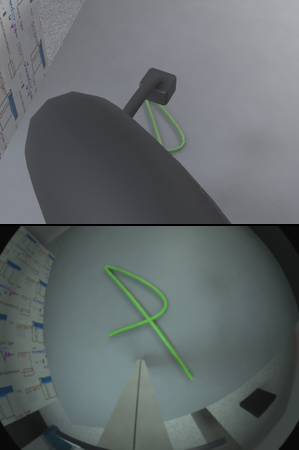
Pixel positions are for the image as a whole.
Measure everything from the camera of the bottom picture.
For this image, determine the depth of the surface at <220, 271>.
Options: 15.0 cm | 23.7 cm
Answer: 15.0 cm
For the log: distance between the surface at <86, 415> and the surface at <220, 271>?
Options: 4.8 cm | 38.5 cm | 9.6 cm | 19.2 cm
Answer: 38.5 cm
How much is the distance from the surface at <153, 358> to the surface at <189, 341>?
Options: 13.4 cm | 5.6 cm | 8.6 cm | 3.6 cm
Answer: 5.6 cm
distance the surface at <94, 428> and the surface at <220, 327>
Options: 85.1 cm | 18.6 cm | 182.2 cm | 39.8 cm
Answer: 182.2 cm
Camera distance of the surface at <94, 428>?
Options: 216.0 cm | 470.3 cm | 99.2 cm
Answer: 99.2 cm
